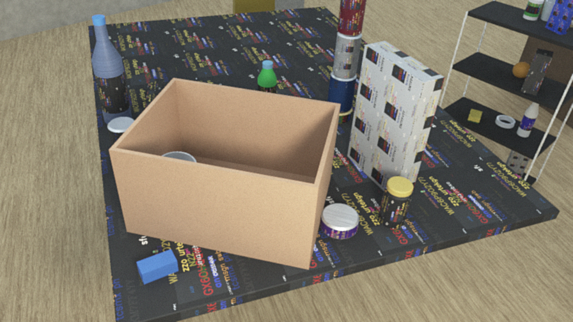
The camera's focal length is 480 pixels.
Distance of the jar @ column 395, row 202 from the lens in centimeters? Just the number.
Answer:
101.9
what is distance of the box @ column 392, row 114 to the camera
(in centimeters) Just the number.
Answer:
106.4
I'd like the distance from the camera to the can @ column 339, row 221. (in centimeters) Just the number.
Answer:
103.4
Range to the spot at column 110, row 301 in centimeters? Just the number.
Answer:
191.6
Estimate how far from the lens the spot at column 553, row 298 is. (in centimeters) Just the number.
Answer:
203.7
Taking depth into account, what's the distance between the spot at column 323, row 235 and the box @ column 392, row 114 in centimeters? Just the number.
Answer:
31.2
